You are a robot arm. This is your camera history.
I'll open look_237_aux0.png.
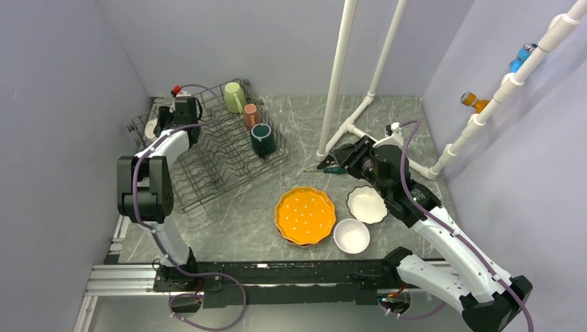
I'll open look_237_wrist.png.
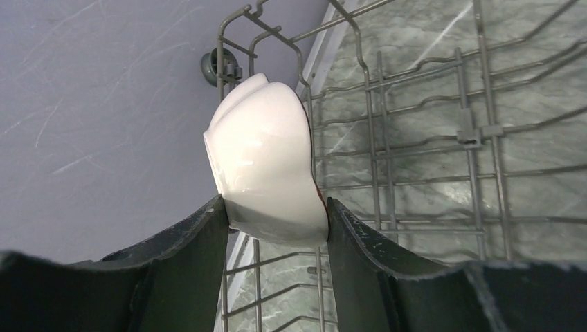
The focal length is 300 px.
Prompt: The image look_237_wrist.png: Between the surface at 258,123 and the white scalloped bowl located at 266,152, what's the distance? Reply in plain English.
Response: Roughly 1.2 centimetres in a straight line.

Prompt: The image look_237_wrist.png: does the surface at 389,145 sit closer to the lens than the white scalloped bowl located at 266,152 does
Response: No

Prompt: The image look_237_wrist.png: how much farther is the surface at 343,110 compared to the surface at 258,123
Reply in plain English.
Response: About 15.0 centimetres.

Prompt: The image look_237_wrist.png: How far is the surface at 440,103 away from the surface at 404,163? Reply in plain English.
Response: It comes to 5.1 centimetres.

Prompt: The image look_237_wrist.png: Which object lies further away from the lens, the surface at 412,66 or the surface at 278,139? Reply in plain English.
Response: the surface at 412,66

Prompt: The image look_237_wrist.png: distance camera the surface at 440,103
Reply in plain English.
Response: It's about 22.2 centimetres away.

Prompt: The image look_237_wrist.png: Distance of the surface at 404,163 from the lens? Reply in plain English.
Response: That's 23.5 centimetres.

